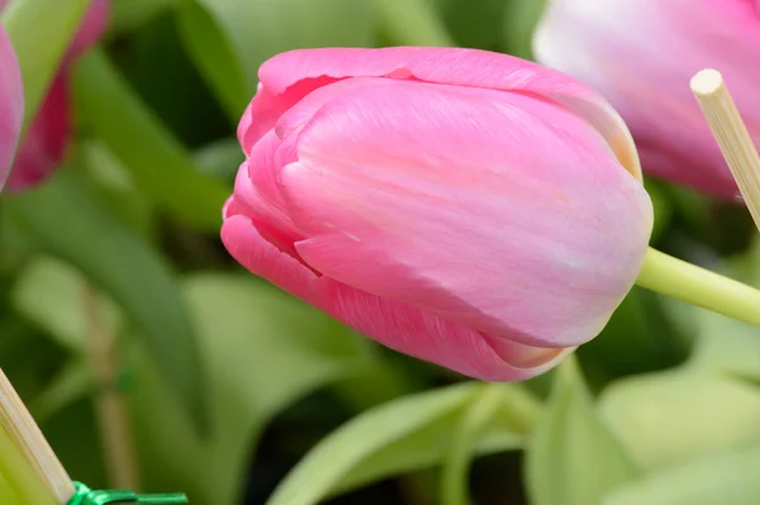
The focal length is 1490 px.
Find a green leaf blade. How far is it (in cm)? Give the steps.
Location: (119, 276)
Endpoints: (43, 185), (205, 428)
Size in the image = sqrt((205 - 43)^2 + (428 - 185)^2) = 292 px
True size ≈ 7.5 cm
Depth = focal length * true size / size in the image = 1490 * 7.5 / 292 = 38.3 cm
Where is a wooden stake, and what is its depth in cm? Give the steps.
Location: (108, 398)
Endpoints: (85, 281), (128, 489)
Size in the image = sqrt((128 - 85)^2 + (489 - 281)^2) = 212 px
True size ≈ 5.0 cm
Depth = focal length * true size / size in the image = 1490 * 5.0 / 212 = 35.1 cm
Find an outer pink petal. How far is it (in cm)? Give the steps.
Location: (440, 70)
Endpoints: (261, 70), (614, 112)
Size in the image = sqrt((614 - 261)^2 + (112 - 70)^2) = 355 px
True size ≈ 5.3 cm
Depth = focal length * true size / size in the image = 1490 * 5.3 / 355 = 22.2 cm
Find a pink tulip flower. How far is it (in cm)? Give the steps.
Location: (442, 204)
Endpoints: (241, 143), (640, 261)
Size in the image = sqrt((640 - 241)^2 + (261 - 143)^2) = 416 px
True size ≈ 6.0 cm
Depth = focal length * true size / size in the image = 1490 * 6.0 / 416 = 21.5 cm
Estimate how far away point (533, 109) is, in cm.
21.9
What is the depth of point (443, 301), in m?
0.212
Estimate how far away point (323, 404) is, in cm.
45.0
